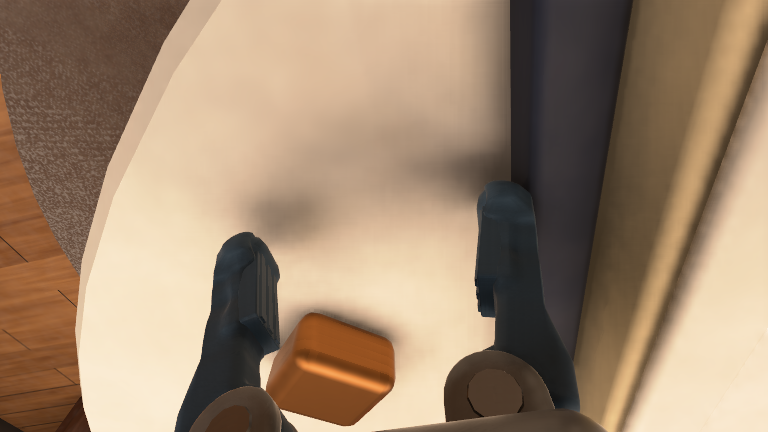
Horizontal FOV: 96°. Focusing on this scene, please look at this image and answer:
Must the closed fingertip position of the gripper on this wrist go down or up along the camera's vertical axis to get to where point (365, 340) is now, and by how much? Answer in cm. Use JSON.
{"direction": "down", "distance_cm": 5.4}

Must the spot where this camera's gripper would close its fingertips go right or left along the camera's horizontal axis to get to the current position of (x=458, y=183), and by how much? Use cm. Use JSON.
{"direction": "right", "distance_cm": 3.2}

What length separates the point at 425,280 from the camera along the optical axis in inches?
6.11

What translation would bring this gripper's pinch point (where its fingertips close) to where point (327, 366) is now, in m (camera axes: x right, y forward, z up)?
(-0.020, 0.025, -0.059)

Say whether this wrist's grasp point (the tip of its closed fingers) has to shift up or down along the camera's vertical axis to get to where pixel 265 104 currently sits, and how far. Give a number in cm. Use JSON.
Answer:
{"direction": "up", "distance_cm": 4.1}

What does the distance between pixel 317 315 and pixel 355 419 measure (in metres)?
0.056

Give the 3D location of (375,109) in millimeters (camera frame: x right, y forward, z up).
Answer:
(-3, 112, 34)

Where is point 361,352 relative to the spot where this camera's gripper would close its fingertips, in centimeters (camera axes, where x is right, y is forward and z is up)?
(-0.6, 3.6, -5.7)

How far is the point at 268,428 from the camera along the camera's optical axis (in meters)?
0.064

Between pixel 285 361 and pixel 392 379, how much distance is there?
0.049 m

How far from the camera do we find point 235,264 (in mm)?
109

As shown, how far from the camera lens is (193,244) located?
0.142 metres

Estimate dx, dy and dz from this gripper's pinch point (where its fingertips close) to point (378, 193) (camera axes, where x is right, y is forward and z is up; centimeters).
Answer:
(0.2, 0.7, 1.4)

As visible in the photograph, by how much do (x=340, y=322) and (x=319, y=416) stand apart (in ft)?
0.153

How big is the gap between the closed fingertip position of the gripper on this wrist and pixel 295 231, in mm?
35

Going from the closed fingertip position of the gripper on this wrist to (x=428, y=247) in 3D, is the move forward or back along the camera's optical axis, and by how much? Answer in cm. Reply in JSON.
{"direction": "forward", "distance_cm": 2.2}

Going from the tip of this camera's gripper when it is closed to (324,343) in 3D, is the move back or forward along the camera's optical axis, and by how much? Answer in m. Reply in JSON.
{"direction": "forward", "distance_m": 0.029}

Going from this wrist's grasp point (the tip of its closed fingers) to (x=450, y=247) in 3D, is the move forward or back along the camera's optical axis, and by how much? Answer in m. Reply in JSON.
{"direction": "forward", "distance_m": 0.022}

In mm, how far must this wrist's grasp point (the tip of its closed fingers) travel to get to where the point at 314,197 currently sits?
26

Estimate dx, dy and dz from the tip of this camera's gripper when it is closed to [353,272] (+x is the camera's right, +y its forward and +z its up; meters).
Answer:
(-0.009, 0.029, -0.019)
